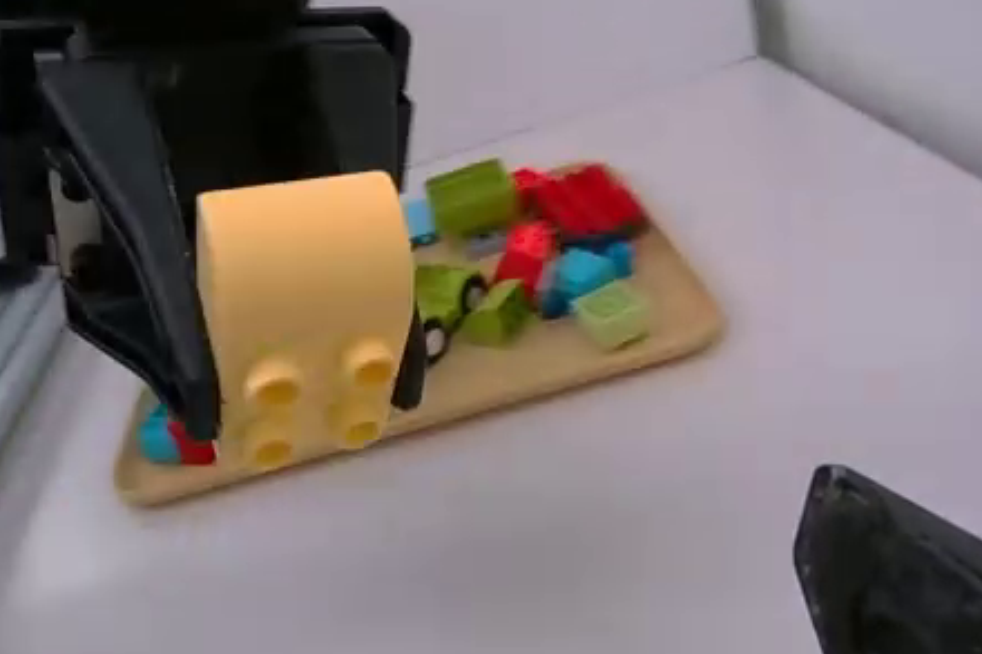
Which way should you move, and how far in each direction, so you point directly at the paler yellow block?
Left 1.1 centimeters, then up 0.6 centimeters.

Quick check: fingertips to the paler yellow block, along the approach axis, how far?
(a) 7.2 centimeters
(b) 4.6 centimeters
b

